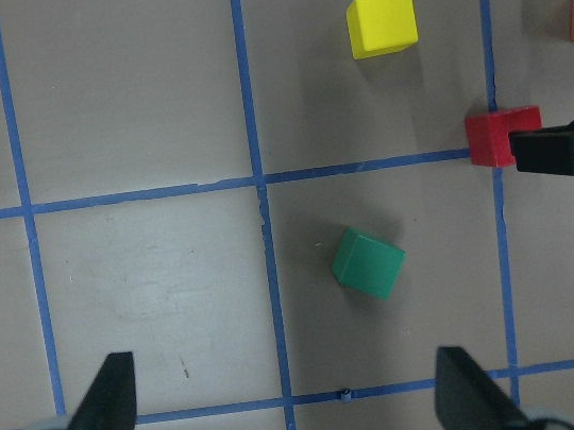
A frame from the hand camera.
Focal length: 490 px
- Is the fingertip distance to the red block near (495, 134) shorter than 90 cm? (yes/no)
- Yes.
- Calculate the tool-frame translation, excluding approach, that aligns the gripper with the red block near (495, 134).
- 21.4 cm to the right, 6.9 cm up.
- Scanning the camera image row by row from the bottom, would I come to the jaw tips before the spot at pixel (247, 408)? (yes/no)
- No.
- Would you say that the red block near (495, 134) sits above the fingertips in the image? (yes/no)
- Yes.
